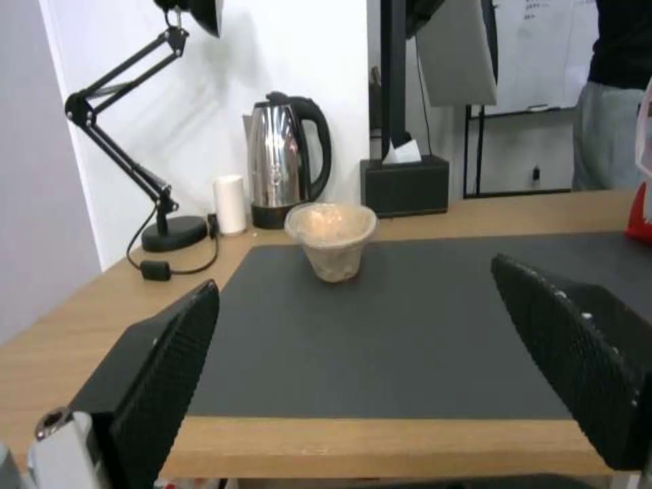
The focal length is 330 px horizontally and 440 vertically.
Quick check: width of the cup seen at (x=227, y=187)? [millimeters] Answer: around 64 millimeters
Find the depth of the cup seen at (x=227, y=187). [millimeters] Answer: around 727 millimeters
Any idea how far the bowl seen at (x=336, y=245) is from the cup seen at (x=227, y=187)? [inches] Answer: around 14.8 inches
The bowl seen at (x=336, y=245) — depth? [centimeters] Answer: around 44.6 centimeters
